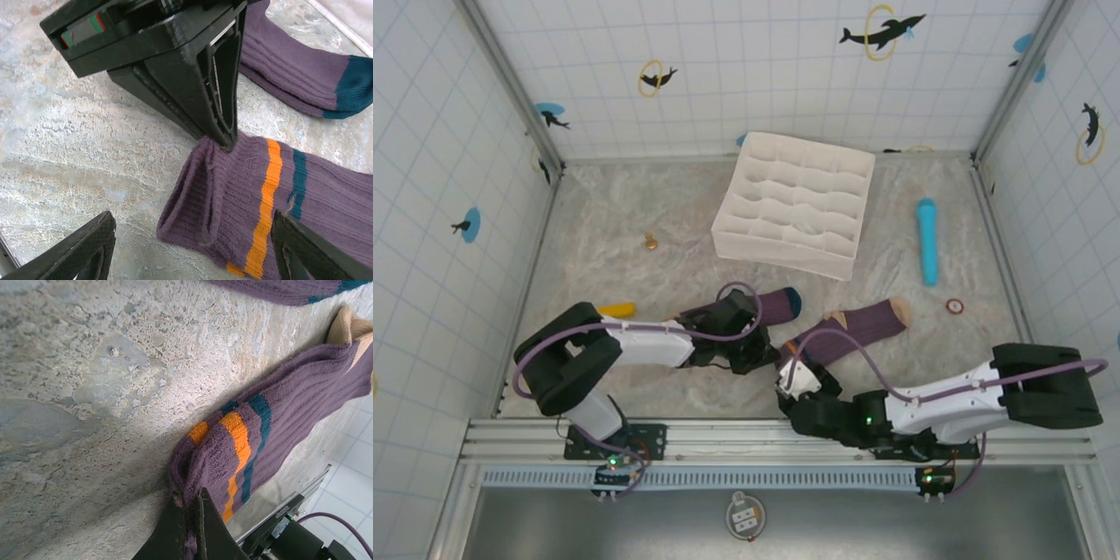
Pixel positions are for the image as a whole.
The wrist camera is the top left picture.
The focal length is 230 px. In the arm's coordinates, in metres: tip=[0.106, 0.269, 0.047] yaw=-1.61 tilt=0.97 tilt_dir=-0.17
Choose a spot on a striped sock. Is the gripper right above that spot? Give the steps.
Striped sock: pixel (244, 192)
Where the gripper would land: (181, 233)
Gap right in the picture ≈ 0.036 m
Gap up in the picture ≈ 0.023 m
Picture right, in the arm's axes = (cos(yaw), sin(yaw)) = (cos(-1.61), sin(-1.61)) = (-0.039, -0.999)
Picture up, in the arm's axes = (-sin(yaw), cos(yaw)) = (0.999, -0.039)
Move = gap right · picture right + gap up · picture up = 0.036 · (-0.039, -0.999) + 0.023 · (0.999, -0.039) = (0.022, -0.037) m
Target = tip + move = (0.106, 0.269) + (0.022, -0.037) = (0.128, 0.232) m
Length of the move = √(0.022² + (-0.037)²) = 0.043 m
Lined up (within 0.02 m)? 0.043 ≥ 0.02, so no
